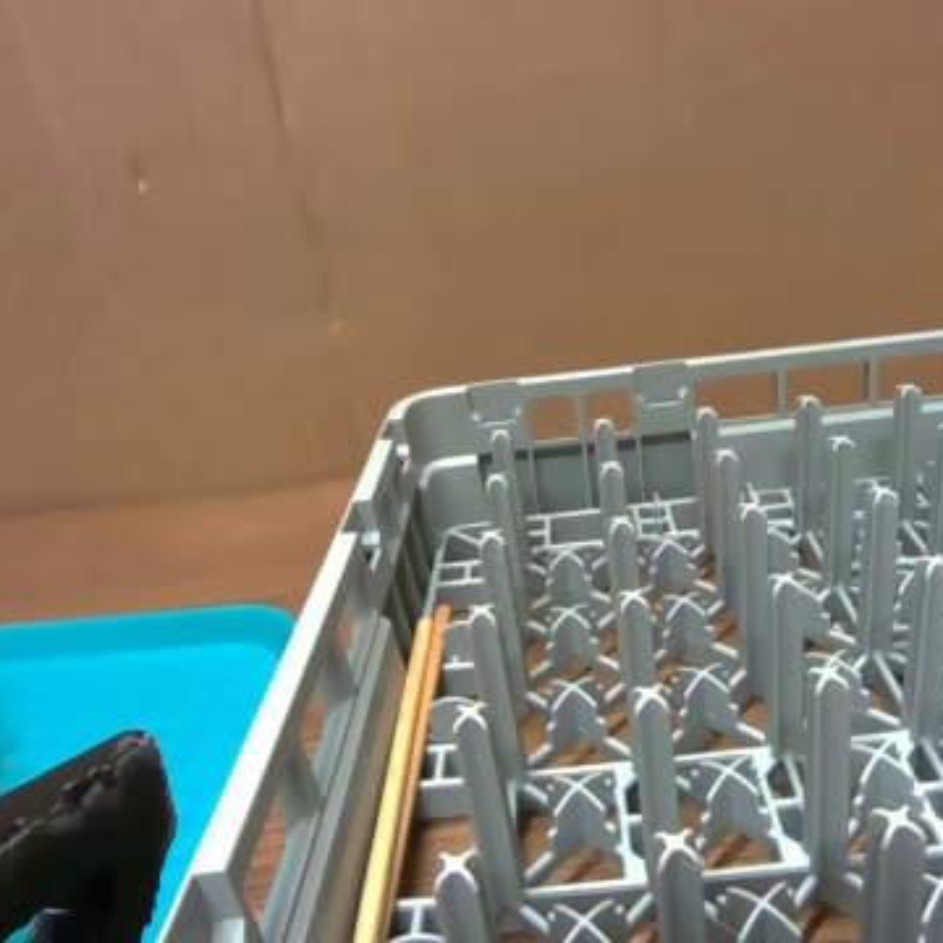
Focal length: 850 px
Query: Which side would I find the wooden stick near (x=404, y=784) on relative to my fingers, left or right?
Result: Aligning the TCP with the wooden stick near (x=404, y=784) requires a shift to the left.
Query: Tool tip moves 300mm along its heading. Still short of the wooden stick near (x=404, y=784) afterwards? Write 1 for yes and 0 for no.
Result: 0
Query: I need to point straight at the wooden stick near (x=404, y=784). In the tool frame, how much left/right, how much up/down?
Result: In the end effector's frame, pointing the fingers straight at the wooden stick near (x=404, y=784) calls for a shift of 63mm to the left and 167mm down.
